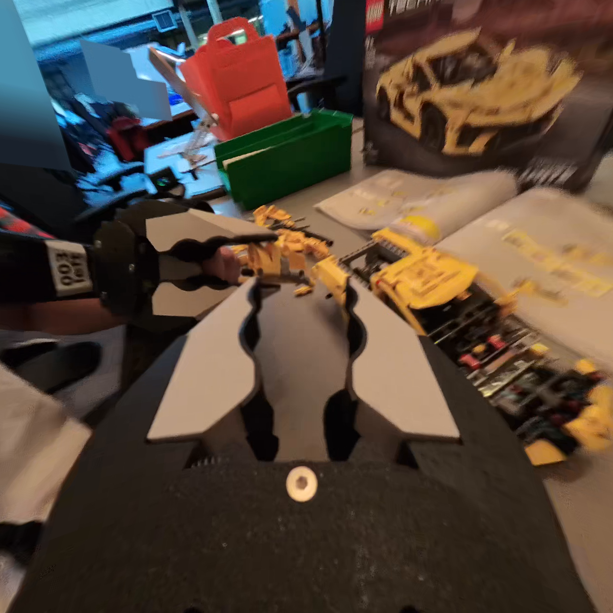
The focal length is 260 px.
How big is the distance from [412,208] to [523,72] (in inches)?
7.86

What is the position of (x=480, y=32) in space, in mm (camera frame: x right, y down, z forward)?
(228, -359, 337)

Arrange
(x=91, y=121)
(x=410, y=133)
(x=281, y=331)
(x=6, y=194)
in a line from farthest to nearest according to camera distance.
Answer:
(x=91, y=121) → (x=6, y=194) → (x=410, y=133) → (x=281, y=331)

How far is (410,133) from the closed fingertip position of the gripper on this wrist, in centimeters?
48.7

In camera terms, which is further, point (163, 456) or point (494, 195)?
point (494, 195)

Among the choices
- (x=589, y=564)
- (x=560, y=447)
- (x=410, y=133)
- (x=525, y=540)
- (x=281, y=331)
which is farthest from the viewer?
(x=410, y=133)

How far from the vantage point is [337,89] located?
3.387 feet

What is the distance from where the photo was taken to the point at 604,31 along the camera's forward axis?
26.5 cm

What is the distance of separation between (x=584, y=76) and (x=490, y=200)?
14.4 centimetres

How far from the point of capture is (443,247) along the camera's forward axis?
30.0 centimetres

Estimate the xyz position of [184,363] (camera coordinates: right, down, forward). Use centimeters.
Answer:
(-3.9, 1.8, 8.1)

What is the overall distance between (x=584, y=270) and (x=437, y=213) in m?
0.16

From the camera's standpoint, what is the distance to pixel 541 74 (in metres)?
0.31

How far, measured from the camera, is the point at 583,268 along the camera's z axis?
0.26 m

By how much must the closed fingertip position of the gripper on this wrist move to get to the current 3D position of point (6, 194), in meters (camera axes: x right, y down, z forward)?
(-0.898, -0.320, 0.618)

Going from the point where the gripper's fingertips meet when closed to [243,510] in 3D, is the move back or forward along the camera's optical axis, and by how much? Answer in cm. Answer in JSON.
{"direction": "back", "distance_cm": 10.6}

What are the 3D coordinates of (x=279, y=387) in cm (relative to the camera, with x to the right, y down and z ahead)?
(-2.7, 8.0, 25.5)

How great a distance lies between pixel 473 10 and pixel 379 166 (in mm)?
255

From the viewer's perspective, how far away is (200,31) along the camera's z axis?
4.72 metres

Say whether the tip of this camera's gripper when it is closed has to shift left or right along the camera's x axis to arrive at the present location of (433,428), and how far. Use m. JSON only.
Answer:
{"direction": "right", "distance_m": 0.032}

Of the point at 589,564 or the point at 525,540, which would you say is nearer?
the point at 525,540

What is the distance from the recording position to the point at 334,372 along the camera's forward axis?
252 millimetres

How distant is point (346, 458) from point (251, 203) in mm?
519

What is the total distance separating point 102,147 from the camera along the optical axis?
13.570ft

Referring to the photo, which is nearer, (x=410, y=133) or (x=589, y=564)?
(x=589, y=564)

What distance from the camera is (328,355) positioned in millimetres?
267

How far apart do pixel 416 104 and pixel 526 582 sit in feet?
1.91
